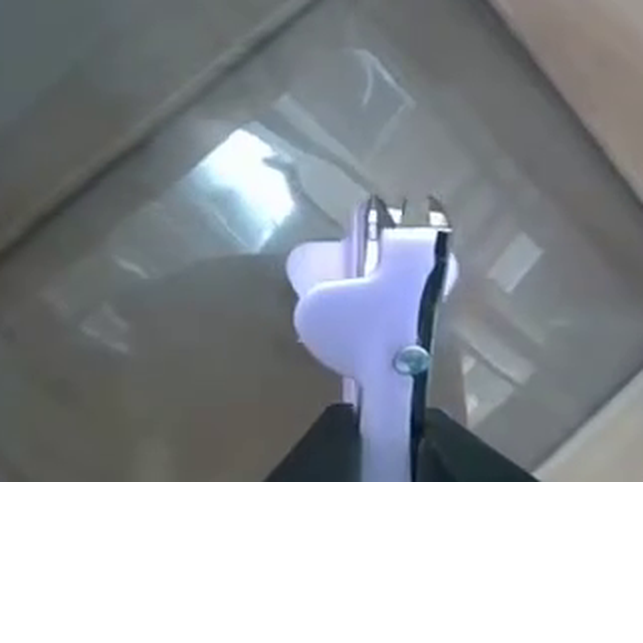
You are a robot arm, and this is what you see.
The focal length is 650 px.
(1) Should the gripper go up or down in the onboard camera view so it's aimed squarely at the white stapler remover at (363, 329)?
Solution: Up
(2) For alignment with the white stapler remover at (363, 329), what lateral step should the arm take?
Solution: 0.004 m left
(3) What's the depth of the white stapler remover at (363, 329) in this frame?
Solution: Approximately 0.103 m
